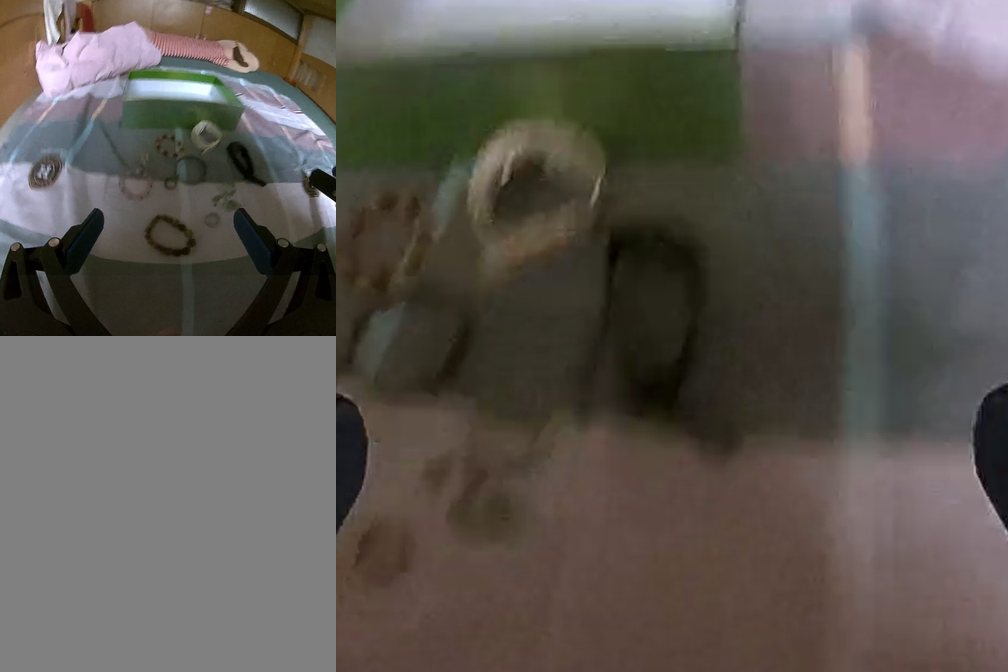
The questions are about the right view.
[INFO] further back: the point at (608,537) or the green box near (508,80): The green box near (508,80)
[INFO] the point at (676,282) observed depth: 31 centimetres
[INFO] camera depth of the point at (698,230): 33 centimetres
[INFO] distance between the point at (608,537) and the green box near (508,80): 21 centimetres
[INFO] 3D distance between the point at (650,40) and the point at (668,268): 10 centimetres
[INFO] closer to camera (the point at (678,165) vs the point at (650,40)): The point at (650,40)
[INFO] distance from camera to the point at (786,220): 33 centimetres
